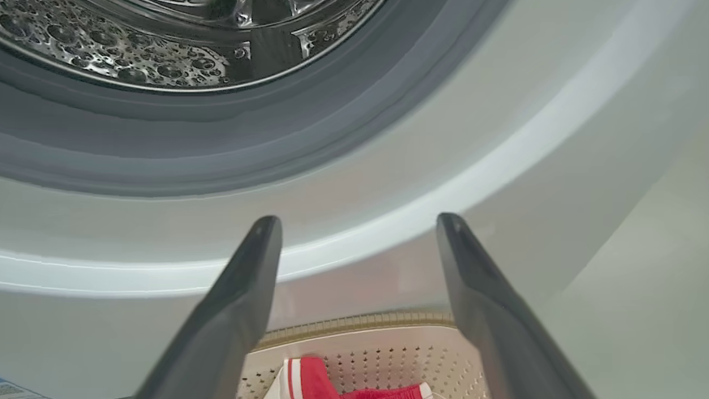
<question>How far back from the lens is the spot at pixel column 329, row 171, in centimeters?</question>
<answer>23.2 centimeters</answer>
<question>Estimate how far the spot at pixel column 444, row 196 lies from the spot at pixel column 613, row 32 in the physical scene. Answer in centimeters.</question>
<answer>12.0 centimeters</answer>
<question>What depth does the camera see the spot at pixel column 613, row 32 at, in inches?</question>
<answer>6.7 inches</answer>
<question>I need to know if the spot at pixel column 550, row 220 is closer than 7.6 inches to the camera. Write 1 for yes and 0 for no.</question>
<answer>0</answer>
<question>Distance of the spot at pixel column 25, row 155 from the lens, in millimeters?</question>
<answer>186 millimeters</answer>
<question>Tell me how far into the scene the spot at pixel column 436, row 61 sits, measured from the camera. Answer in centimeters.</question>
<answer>18.4 centimeters</answer>
